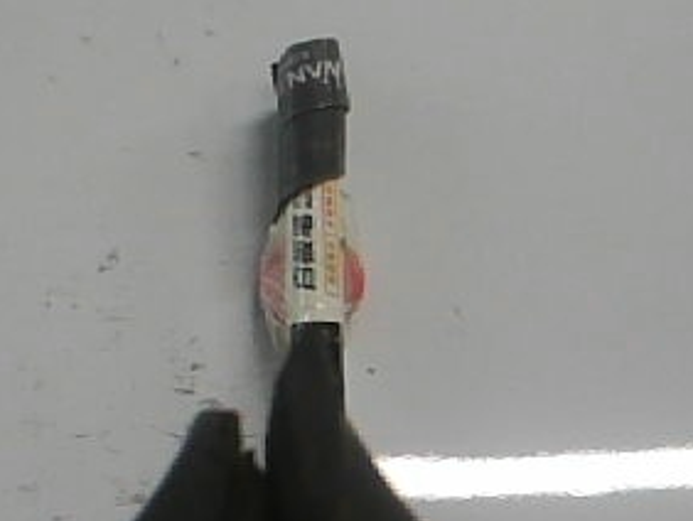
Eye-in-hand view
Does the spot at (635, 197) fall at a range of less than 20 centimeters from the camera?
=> No.
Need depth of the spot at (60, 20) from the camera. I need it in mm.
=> 362
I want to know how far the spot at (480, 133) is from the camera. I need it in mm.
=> 362
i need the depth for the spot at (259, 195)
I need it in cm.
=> 35
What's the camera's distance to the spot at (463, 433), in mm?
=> 343
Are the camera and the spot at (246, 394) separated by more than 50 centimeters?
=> No.
